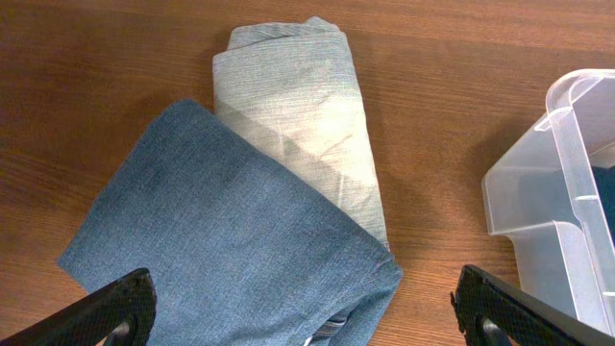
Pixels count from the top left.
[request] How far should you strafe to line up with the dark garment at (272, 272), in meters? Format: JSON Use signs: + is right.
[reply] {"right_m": -0.025}
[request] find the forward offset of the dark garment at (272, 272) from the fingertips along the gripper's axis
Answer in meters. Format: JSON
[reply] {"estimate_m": 0.096}
